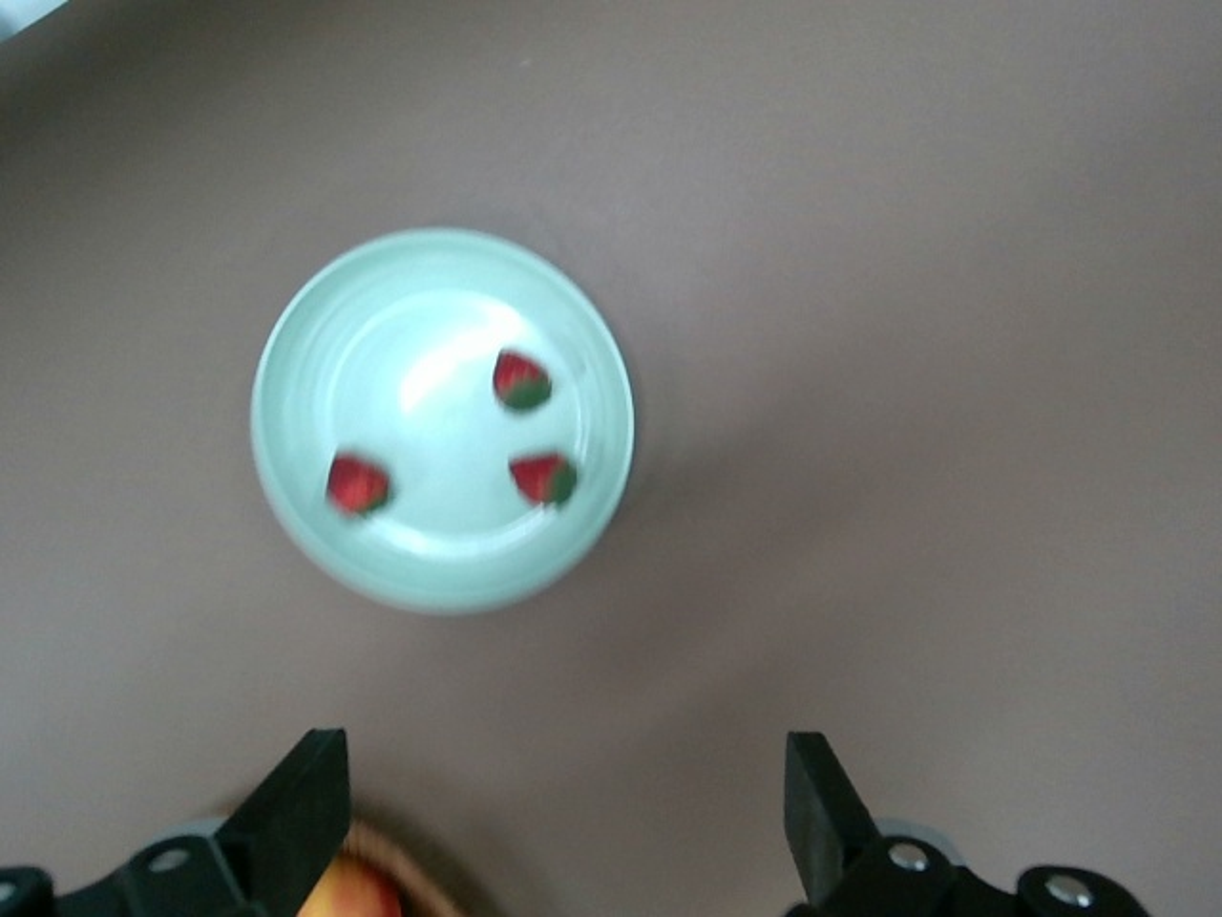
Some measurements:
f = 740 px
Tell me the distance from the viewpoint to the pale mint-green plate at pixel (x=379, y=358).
Around 40 centimetres.
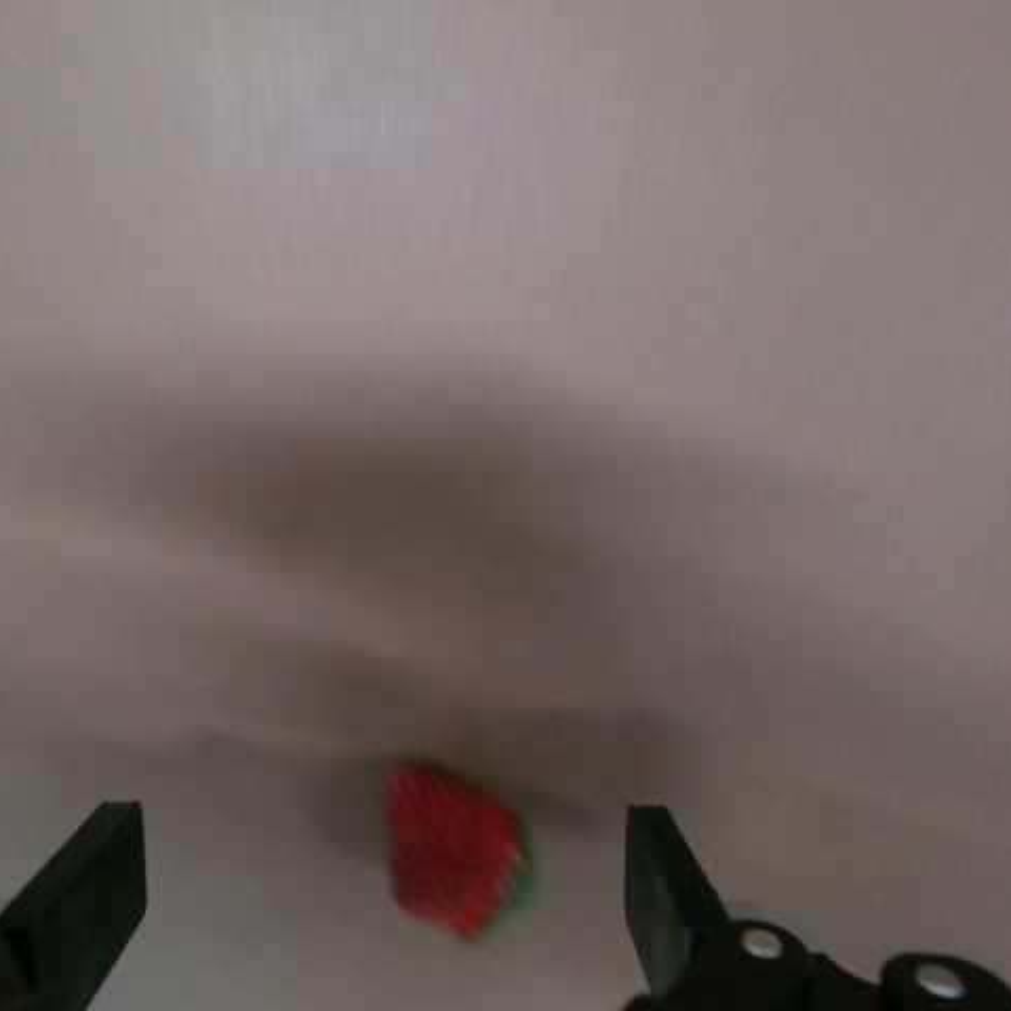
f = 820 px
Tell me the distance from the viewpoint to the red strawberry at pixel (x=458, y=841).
Around 18 centimetres.
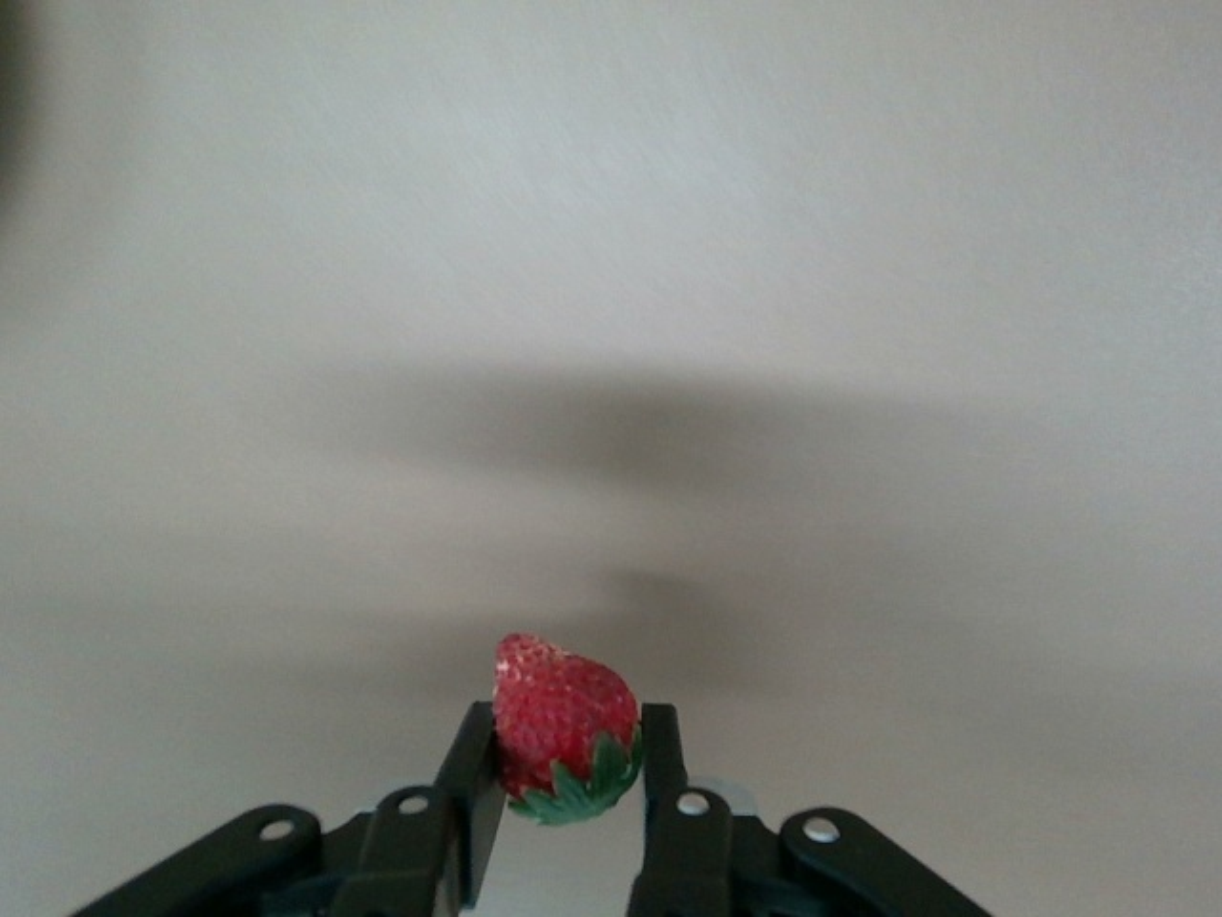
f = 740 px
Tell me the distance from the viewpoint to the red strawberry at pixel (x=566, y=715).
Around 14 centimetres.
